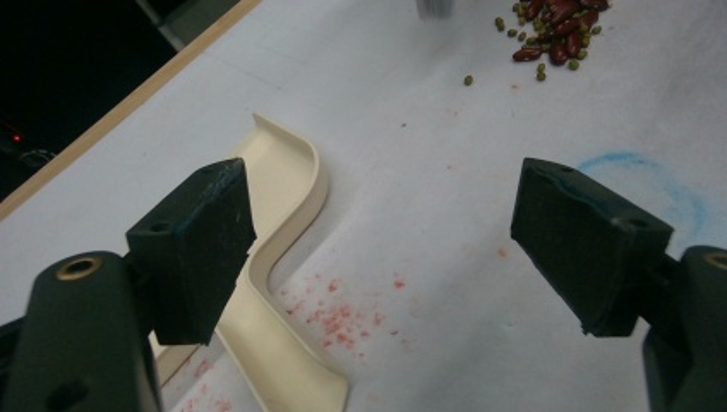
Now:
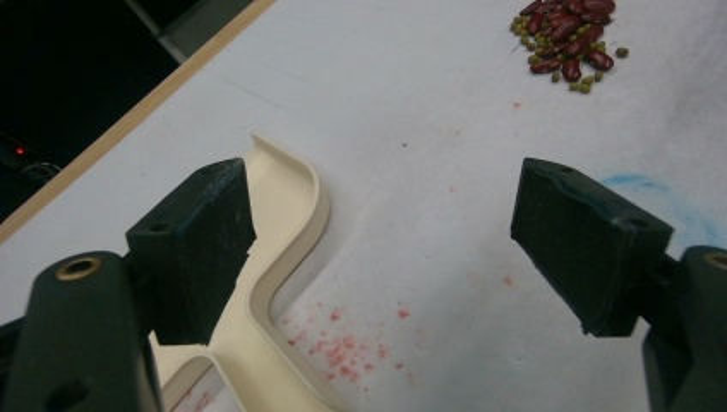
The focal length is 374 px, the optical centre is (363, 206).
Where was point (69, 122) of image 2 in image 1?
[67, 110]
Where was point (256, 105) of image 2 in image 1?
[257, 87]
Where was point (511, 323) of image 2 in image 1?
[504, 292]
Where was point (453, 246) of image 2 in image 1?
[449, 220]
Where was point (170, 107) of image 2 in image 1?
[171, 89]
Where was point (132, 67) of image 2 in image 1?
[131, 56]
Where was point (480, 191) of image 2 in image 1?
[477, 168]
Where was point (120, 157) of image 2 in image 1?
[121, 137]
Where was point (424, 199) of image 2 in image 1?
[422, 176]
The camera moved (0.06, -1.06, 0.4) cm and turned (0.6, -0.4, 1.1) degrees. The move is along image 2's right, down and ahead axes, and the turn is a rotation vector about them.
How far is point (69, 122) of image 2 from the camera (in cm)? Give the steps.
Match in image 1: (67, 110)
Lens distortion: small
Without the rotation = (67, 110) rotated by (-0.6, 0.4, -1.1) degrees = (70, 120)
Parallax in y = 120 - 122 = -2 px, too small to triangulate
Depth by eye ≈ 153.7 cm
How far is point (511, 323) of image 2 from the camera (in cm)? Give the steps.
Match in image 1: (504, 292)
Lens distortion: small
Without the rotation = (504, 292) rotated by (-0.6, 0.4, -1.1) degrees = (509, 294)
Parallax in y = 294 - 323 = -29 px
Pixels from centre = 294 - 206 = 88 px
Depth = (focal length × move down - pixels from centre × move ahead) / parallax = (374 × (-1.06) - 88 × 0.4) / (-29) = (-396.44 - 35.2) / (-29) = -431.64 / (-29) = 14.9 cm
